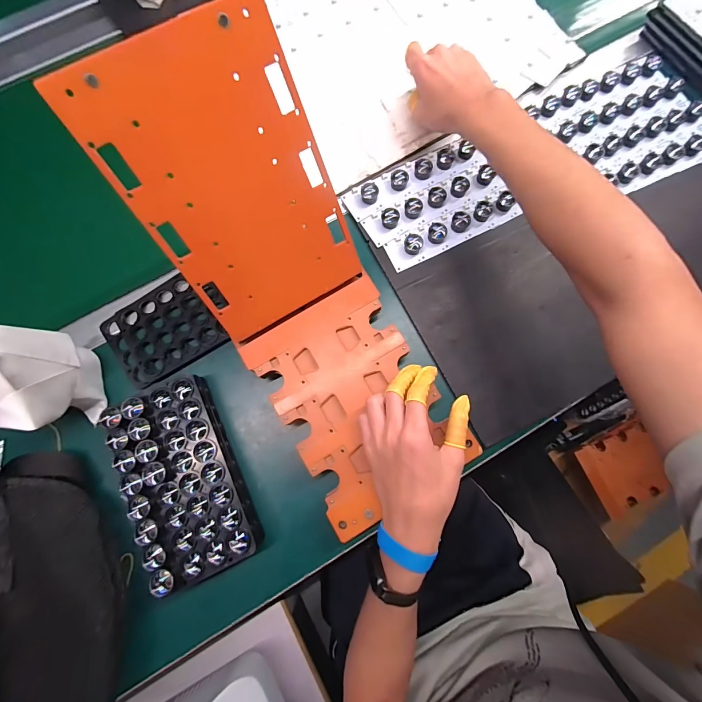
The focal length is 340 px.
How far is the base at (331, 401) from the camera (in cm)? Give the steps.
Edges: (276, 325), (380, 520)
True size ~ 23.6 cm
Apparent size = sqrt((380 - 276)**2 + (520 - 325)**2) = 221 px
Depth = focal length * true size / apparent size = 340 * 23.6 / 221 = 36.3 cm
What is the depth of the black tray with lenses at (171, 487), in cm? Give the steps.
Edges: (142, 393), (212, 576)
True size ~ 20.5 cm
Apparent size = sqrt((212 - 142)**2 + (576 - 393)**2) = 196 px
Depth = focal length * true size / apparent size = 340 * 20.5 / 196 = 35.6 cm
